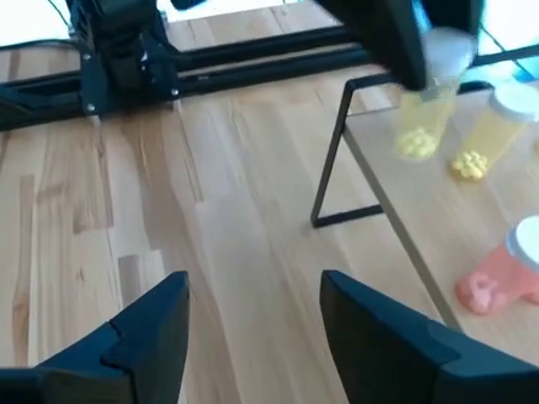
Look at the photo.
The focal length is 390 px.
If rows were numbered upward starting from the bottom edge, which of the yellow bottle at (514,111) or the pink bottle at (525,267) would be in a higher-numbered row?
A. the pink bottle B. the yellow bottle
B.
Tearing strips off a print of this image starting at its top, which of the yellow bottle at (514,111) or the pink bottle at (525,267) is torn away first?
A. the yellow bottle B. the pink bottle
A.
